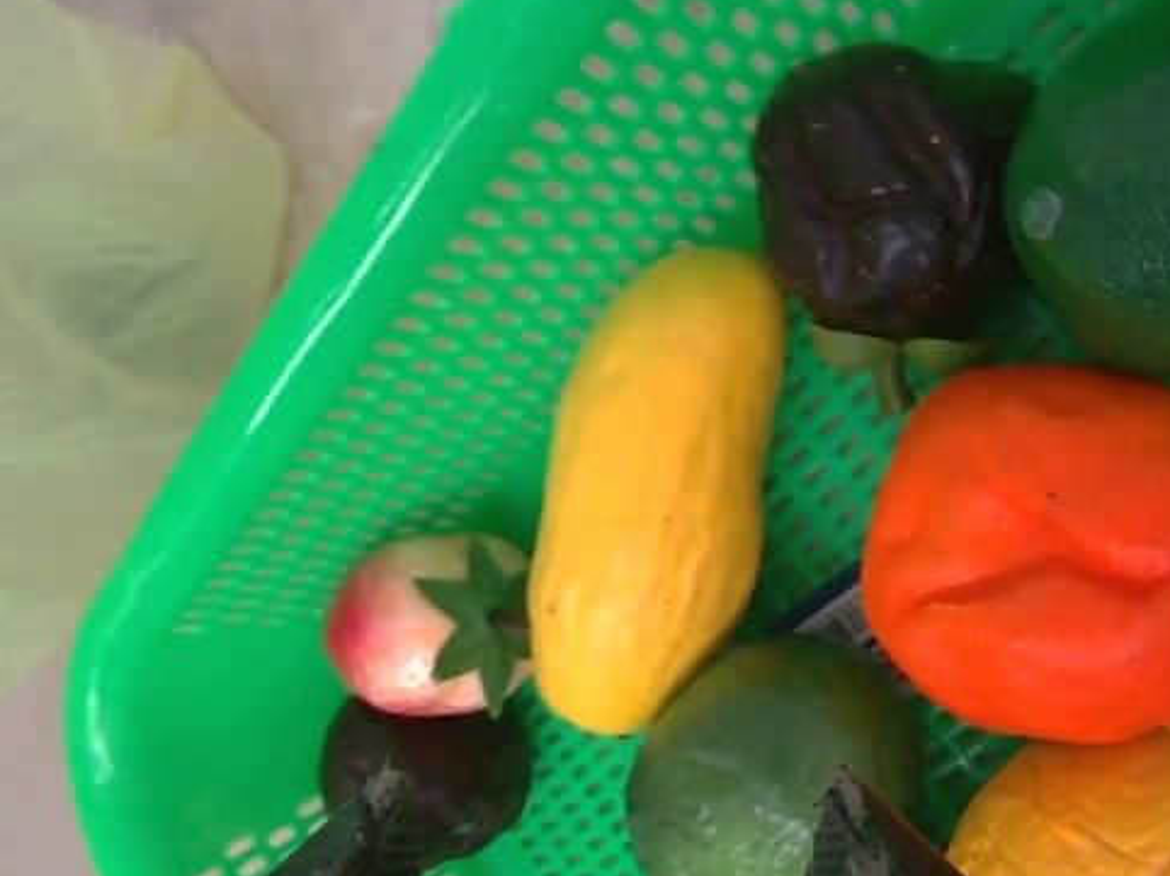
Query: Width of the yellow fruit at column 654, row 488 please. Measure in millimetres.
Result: 50 mm
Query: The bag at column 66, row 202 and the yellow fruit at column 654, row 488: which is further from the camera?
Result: the bag
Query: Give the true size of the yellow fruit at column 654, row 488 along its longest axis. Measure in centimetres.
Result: 12 cm
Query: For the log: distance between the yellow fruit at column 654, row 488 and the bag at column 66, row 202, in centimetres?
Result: 32 cm
